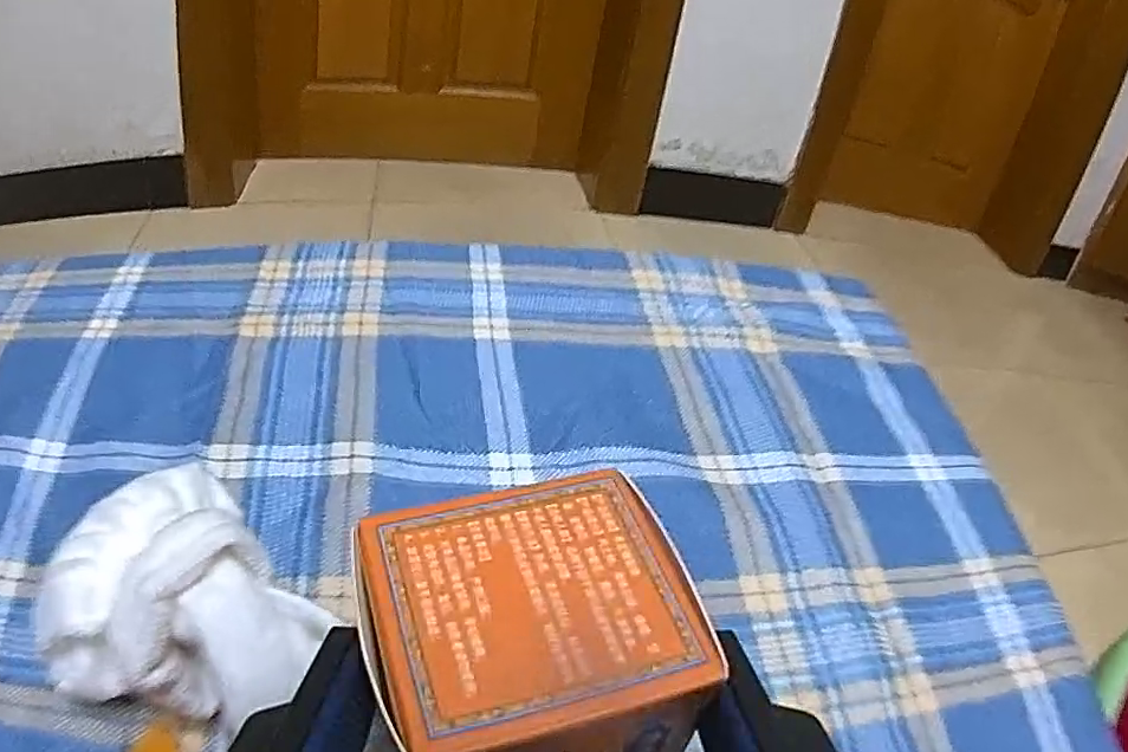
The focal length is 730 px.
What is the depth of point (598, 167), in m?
1.51
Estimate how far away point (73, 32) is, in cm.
102.4
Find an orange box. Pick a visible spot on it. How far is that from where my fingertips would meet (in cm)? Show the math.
Where the fingertips would meet: pixel (540, 648), depth ≈ 13.1 cm
Orange box: pixel (539, 644), depth ≈ 9.9 cm
Ahead = object depth − fingertip depth = 9.9 − 13.1 = -3.2 cm
Right of the fingertips ≈ 0.0 cm
Down from the fingertips ≈ -0.9 cm
Straight-line distance = √(ahead² + right² + down²) = √((-3.2)² + 0.0² + (-0.9)²) = 3.3 cm
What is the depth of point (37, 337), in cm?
23.0
